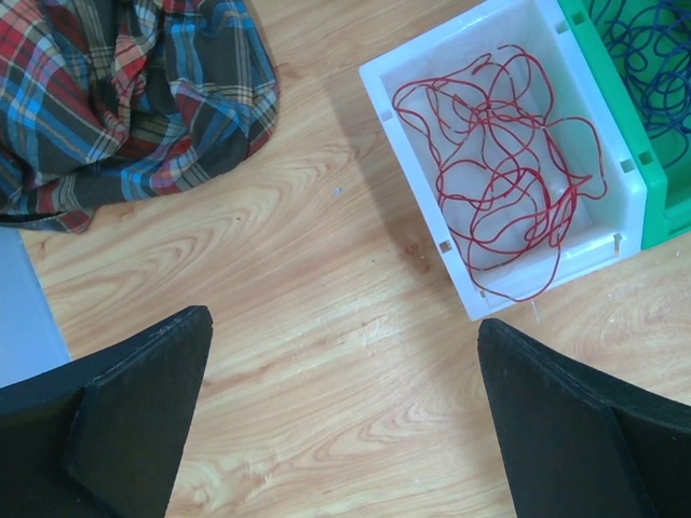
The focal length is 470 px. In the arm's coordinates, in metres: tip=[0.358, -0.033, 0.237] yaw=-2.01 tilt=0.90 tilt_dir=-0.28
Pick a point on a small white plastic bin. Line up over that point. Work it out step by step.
Small white plastic bin: at (526, 24)
Spot straight below the gripper: (400, 291)
Offset right in the picture ≈ 0.081 m
Offset up in the picture ≈ 0.172 m
Picture right, in the arm's axes = (cos(yaw), sin(yaw)) = (cos(-2.01), sin(-2.01)) = (-0.425, -0.905)
Picture up, in the arm's axes = (-sin(yaw), cos(yaw)) = (0.905, -0.425)
Move = offset right * picture right + offset up * picture up = 0.081 * (-0.425, -0.905) + 0.172 * (0.905, -0.425) = (0.121, -0.146) m
New position = tip + move = (0.358, -0.033) + (0.121, -0.146) = (0.479, -0.179) m
Length of the move = sqrt(0.121^2 + (-0.146)^2) = 0.190 m
Lined up before moving (within 0.02 m)? 0.190 >= 0.02, so no
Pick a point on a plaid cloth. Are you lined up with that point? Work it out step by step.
Plaid cloth: at (68, 107)
Spot straight below the gripper: (400, 291)
Offset right in the picture ≈ -0.216 m
Offset up in the picture ≈ 0.123 m
Picture right, in the arm's axes = (cos(yaw), sin(yaw)) = (cos(-2.01), sin(-2.01)) = (-0.425, -0.905)
Picture up, in the arm's axes = (-sin(yaw), cos(yaw)) = (0.905, -0.425)
Move = offset right * picture right + offset up * picture up = -0.216 * (-0.425, -0.905) + 0.123 * (0.905, -0.425) = (0.203, 0.143) m
New position = tip + move = (0.358, -0.033) + (0.203, 0.143) = (0.561, 0.110) m
Length of the move = sqrt(0.203^2 + 0.143^2) = 0.248 m
Lined up (within 0.02 m)? 0.248 >= 0.02, so no
